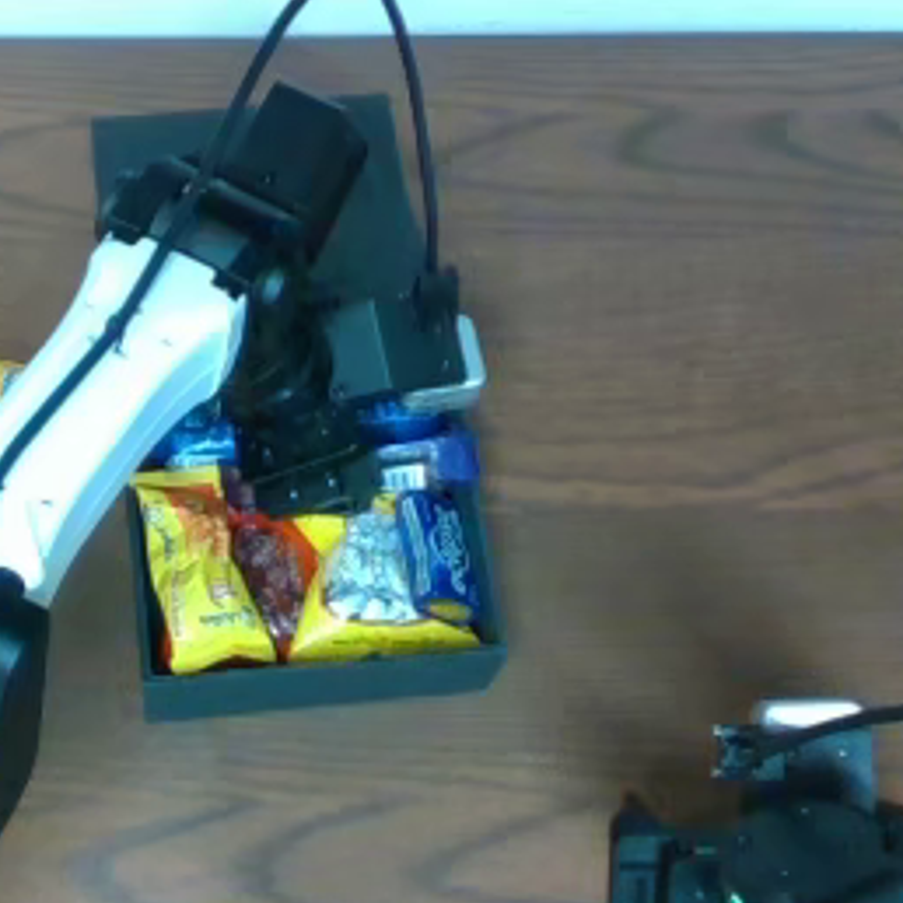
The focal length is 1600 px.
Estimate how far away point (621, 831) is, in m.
0.712
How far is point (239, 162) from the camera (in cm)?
71.2
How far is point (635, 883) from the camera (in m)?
0.718
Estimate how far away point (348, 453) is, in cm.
79.5
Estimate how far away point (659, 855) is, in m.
0.711
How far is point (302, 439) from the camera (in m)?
0.808
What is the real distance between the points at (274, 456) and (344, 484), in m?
0.040
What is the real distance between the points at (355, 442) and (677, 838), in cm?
24.6
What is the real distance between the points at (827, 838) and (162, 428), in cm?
29.6
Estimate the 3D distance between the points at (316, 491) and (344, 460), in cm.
2.8
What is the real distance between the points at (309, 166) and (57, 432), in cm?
21.1
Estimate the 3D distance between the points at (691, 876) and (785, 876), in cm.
11.7
